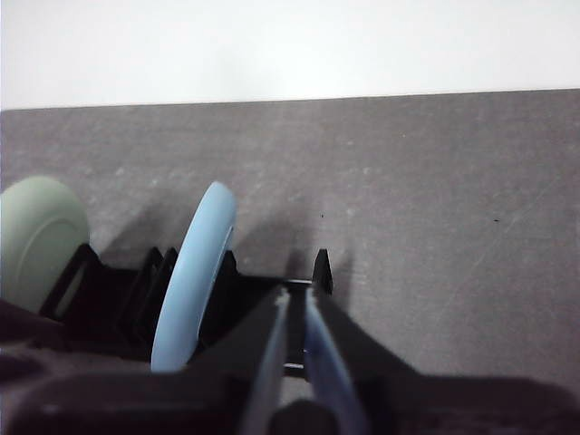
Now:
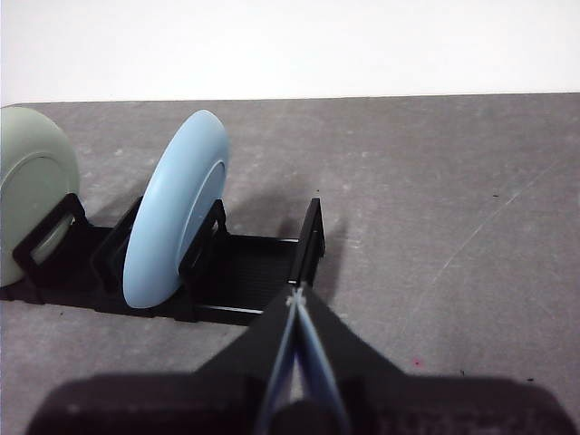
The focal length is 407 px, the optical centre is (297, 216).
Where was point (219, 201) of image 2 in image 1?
[230, 252]
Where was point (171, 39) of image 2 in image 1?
[160, 44]
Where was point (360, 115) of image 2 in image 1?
[359, 121]
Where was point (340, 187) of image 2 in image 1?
[344, 211]
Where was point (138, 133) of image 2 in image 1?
[136, 148]
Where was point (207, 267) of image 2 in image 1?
[222, 314]
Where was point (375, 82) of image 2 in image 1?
[374, 82]
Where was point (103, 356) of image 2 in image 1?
hidden
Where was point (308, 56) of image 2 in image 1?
[304, 58]
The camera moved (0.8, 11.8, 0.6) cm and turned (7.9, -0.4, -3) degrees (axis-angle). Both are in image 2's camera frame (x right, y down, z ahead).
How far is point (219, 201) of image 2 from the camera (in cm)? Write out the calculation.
In image 1: (230, 252)
Lens distortion: small
Corrected for the turn = (230, 252) rotated by (-7.9, 0.4, 3) degrees = (228, 306)
Disparity in y = 306 - 201 = 105 px
Pixels from centre = 306 - 216 = 90 px
Depth = (focal length * move down - pixels from centre * move ahead) / disparity = (407 * 11.8 - 90 * 0.6) / 105 = (4802.6 - 54) / 105 = 4748.6 / 105 = 45.2 cm
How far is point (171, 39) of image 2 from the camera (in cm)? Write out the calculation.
In image 1: (160, 44)
Lens distortion: small
Corrected for the turn = (160, 44) rotated by (-7.9, 0.4, 3) degrees = (177, 101)
Disparity in y = 101 - 39 = 62 px
Pixels from centre = 101 - 216 = -115 px
Depth = (focal length * move down - pixels from centre * move ahead) / disparity = (407 * 11.8 - (-115) * 0.6) / 62 = (4802.6 - (-69)) / 62 = 4871.6 / 62 = 78.6 cm
